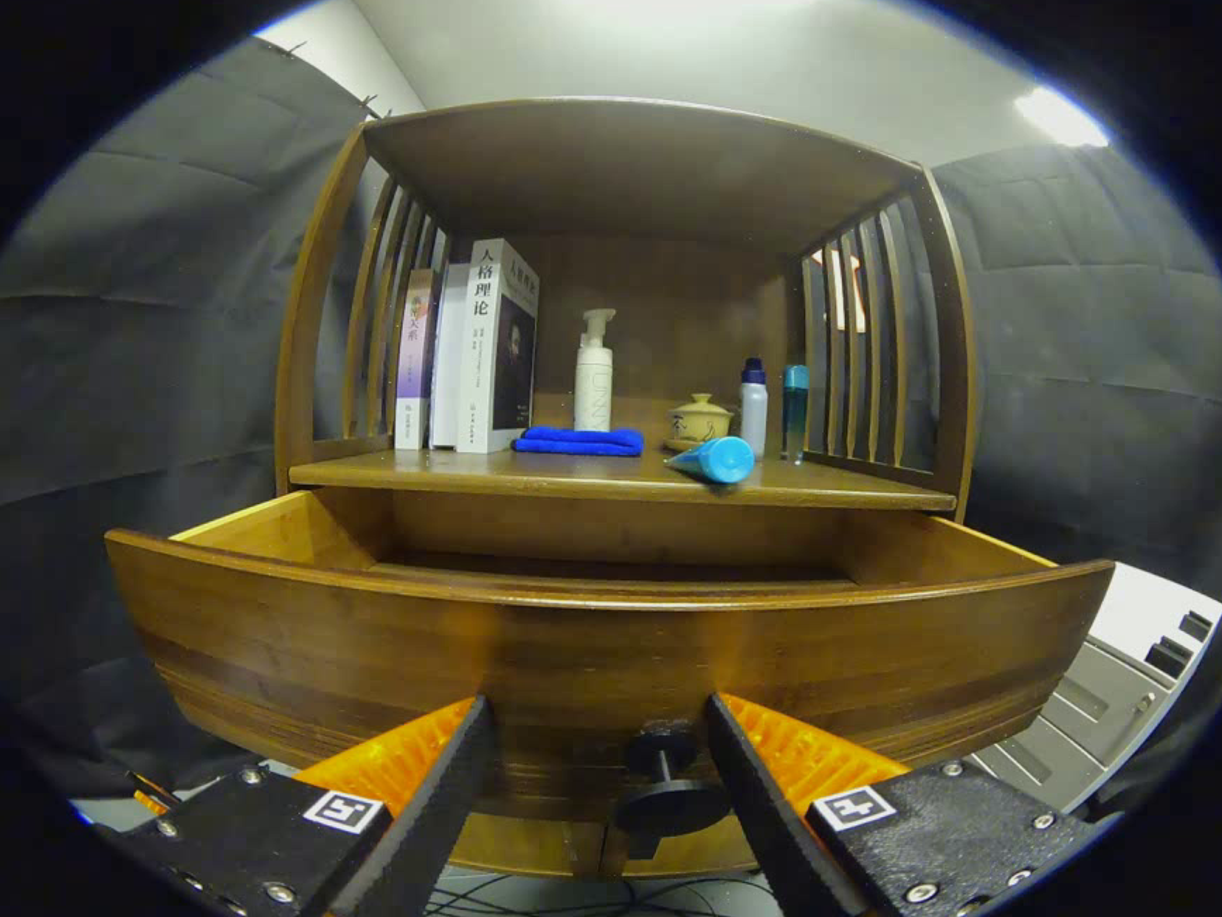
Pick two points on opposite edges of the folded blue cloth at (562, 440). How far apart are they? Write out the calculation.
True span ≈ 13.6 cm
Edge pixels: (517, 439), (644, 443)
Span in pixels = √((644 - 517)² + (443 - 439)²) = 127 px
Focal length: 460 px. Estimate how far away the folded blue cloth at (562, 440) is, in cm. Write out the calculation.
Distance = focal length · true span / span in pixels = 460 · 13.6 / 127 = 49.3 cm
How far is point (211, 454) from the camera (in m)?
0.66
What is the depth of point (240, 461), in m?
0.73
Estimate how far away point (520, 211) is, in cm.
48.5
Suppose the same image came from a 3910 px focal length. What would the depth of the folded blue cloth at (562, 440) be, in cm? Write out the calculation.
Distance = focal length · true span / span in pixels = 3910 · 13.6 / 127 = 418.7 cm
